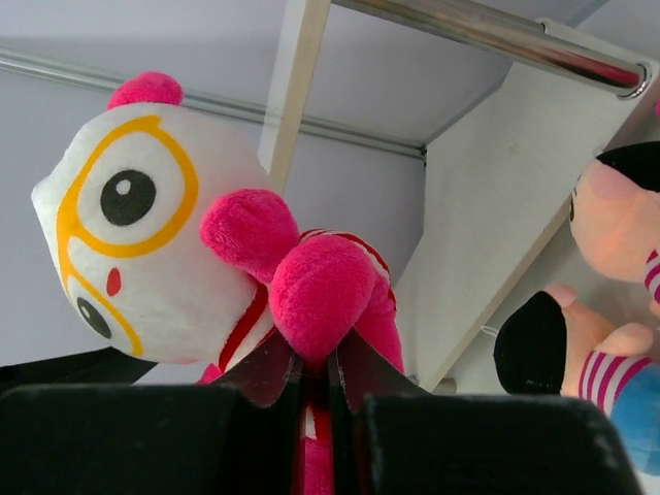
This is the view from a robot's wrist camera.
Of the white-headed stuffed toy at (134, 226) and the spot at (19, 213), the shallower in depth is the white-headed stuffed toy at (134, 226).
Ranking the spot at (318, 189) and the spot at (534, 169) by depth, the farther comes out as the spot at (318, 189).
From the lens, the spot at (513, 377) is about 378 mm away.
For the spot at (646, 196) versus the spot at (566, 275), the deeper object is the spot at (566, 275).
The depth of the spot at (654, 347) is 344 mm.
